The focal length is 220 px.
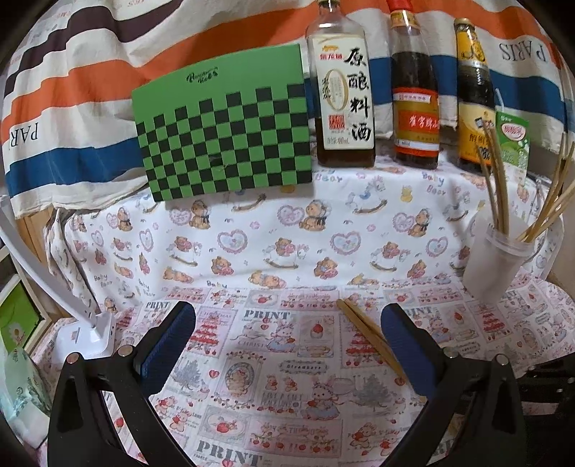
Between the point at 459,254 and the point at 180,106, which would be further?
the point at 459,254

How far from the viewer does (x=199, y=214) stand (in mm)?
238

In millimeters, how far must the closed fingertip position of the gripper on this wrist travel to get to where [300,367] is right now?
98

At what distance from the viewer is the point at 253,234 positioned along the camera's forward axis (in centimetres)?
24.6

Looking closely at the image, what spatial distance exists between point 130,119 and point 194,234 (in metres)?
0.197

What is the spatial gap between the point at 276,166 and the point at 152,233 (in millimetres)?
186

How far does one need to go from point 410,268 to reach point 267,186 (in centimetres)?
21.1

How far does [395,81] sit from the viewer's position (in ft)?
0.627

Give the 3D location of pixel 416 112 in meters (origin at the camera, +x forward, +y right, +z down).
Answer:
(0.191, 0.151, -0.147)

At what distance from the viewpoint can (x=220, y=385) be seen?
0.539ft

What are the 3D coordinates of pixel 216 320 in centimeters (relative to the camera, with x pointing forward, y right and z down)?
(24.1, -8.2, 9.6)

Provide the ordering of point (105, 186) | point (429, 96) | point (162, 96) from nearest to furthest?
point (162, 96) → point (429, 96) → point (105, 186)

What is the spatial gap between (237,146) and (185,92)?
74mm

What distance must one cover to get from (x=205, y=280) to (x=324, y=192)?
0.637 ft

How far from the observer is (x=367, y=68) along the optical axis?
172 mm

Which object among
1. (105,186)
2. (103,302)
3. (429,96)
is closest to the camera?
(429,96)

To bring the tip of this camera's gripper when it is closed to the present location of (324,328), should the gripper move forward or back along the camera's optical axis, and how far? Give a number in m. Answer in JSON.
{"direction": "forward", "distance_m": 0.089}

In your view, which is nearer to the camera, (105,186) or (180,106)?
(180,106)

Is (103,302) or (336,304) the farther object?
(103,302)

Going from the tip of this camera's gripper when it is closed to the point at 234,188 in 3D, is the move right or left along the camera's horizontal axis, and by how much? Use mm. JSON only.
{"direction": "left", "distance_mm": 48}

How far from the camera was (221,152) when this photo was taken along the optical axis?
7.16 inches

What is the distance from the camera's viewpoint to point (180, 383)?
0.535ft

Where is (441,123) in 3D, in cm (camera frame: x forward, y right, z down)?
(22.1, 21.9, -16.4)

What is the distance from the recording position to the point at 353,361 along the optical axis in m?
0.178

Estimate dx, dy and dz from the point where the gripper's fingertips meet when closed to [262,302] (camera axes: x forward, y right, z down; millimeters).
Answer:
(135, -30, 43)

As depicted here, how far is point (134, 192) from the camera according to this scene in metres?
0.274

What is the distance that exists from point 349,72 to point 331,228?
17.7cm
